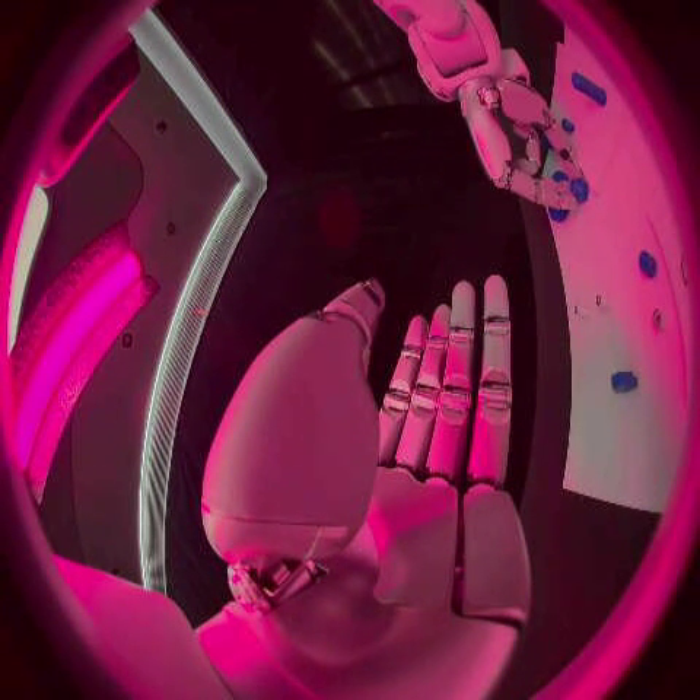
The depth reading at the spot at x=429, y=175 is 35 in.
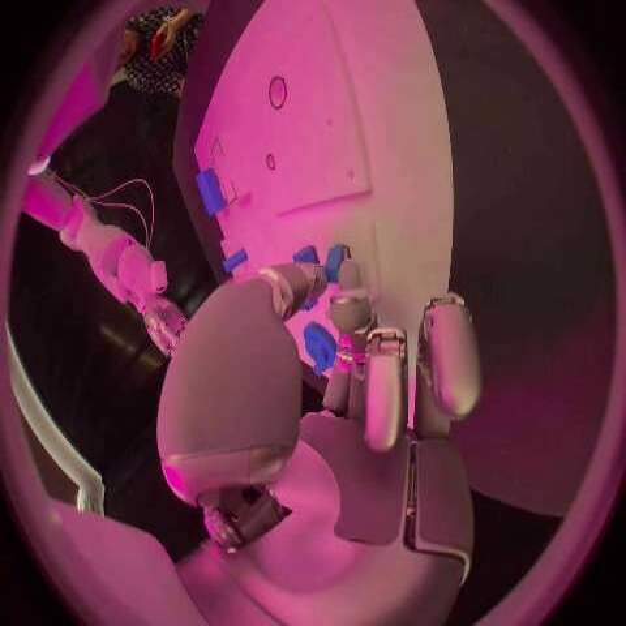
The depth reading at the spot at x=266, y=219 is 8 in.
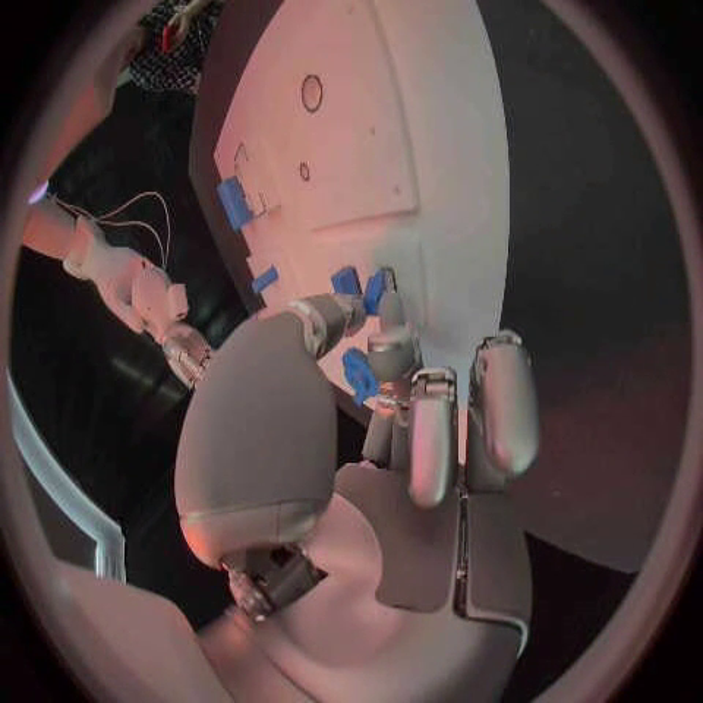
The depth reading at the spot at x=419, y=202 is 4 in.
